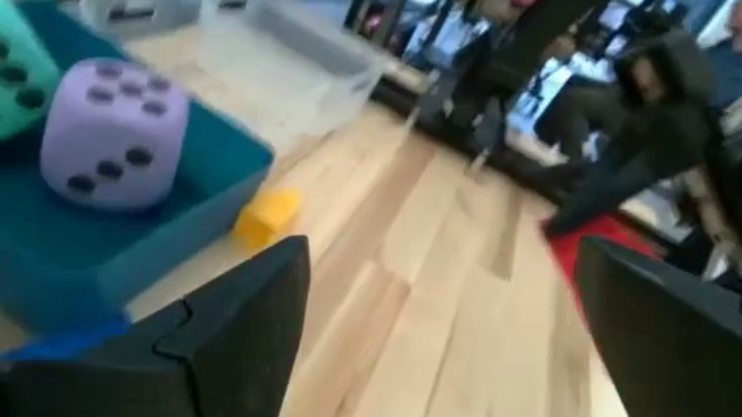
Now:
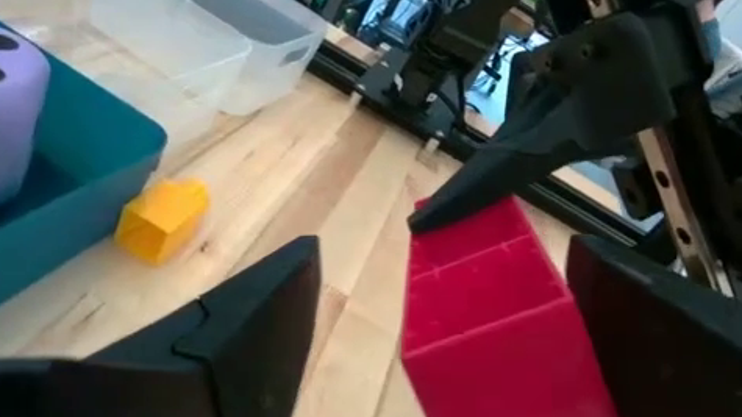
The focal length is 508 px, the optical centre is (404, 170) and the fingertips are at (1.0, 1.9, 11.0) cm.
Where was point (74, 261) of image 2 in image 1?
[209, 249]
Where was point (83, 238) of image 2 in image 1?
[214, 231]
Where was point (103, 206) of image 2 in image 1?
[230, 208]
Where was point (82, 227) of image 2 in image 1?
[214, 223]
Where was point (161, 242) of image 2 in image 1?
[267, 238]
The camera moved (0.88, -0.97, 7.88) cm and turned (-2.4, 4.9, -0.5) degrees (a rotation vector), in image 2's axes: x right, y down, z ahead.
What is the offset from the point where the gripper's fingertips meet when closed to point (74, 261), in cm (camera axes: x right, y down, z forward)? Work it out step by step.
In image 1: (209, 249)
Lens distortion: small
Without the rotation = (209, 249) rotated by (2.4, -4.9, 0.5) degrees = (158, 228)
Disparity in x = 158 - 74 = 84 px
Pixels from centre = 158 - 404 = -246 px
Depth = (focal length * move right - pixels from centre * move ahead) / disparity = (508 * 0.88 - (-246) * 7.88) / 84 = (447.04 - (-1938.48)) / 84 = 2385.52 / 84 = 28.4 cm
Right of the camera ≈ -18.7 cm
Down from the camera ≈ 5.2 cm
Offset = (right, down, depth) - fingertips = (-18.7, 5.2, 28.4) - (1.0, 1.9, 11.0) = (-19.7, 3.3, 17.4) cm
Would closing now pinch that exact spot? no
